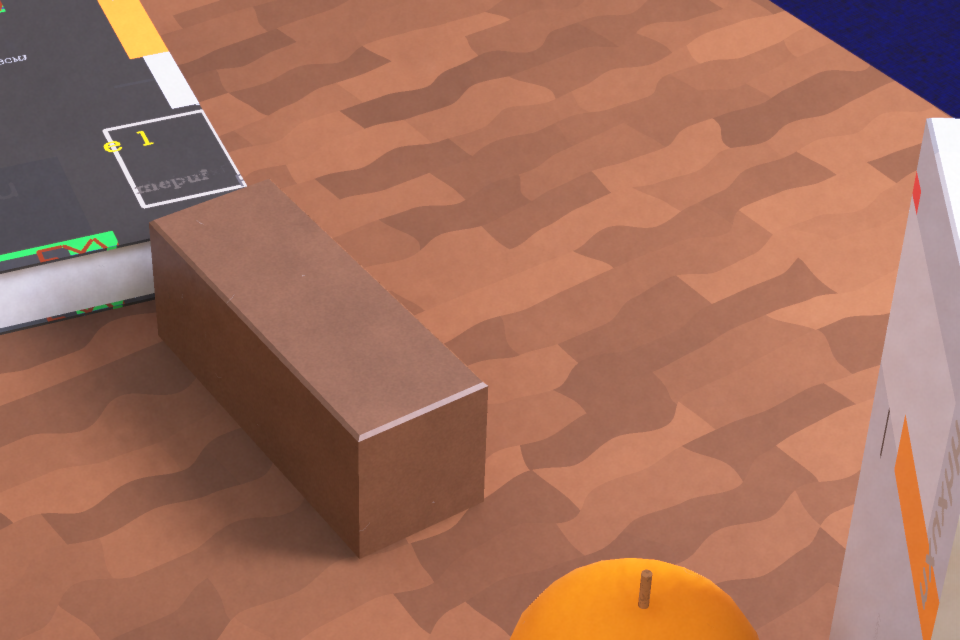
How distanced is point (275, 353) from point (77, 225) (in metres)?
0.108

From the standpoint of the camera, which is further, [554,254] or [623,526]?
[554,254]

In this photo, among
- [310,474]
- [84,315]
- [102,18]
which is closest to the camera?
[310,474]

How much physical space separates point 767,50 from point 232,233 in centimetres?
25.6

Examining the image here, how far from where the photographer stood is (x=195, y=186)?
674mm

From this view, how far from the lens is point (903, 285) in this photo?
0.451 m

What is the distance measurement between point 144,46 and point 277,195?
0.128 metres

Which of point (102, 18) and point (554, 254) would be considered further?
point (102, 18)

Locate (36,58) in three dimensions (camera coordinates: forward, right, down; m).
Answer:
(0.730, -0.149, -0.088)

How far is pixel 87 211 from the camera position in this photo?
663 millimetres

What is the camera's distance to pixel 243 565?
22.82 inches

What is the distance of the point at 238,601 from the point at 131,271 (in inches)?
5.27

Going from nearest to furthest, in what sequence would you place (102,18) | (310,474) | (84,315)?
(310,474) → (84,315) → (102,18)

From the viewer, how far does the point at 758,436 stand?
0.626m

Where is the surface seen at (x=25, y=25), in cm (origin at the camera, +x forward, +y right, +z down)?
(74.6, -15.7, -10.1)

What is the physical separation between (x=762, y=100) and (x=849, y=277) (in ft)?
0.338

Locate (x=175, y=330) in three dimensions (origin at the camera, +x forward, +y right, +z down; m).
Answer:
(0.638, -0.090, 0.003)

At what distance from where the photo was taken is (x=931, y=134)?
0.429 m

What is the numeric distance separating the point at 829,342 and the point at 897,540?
0.220 meters

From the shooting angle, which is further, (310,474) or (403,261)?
(403,261)

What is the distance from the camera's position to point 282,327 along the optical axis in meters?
0.589

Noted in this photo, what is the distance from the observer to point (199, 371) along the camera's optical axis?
24.95 inches

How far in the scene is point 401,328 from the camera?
0.590 metres
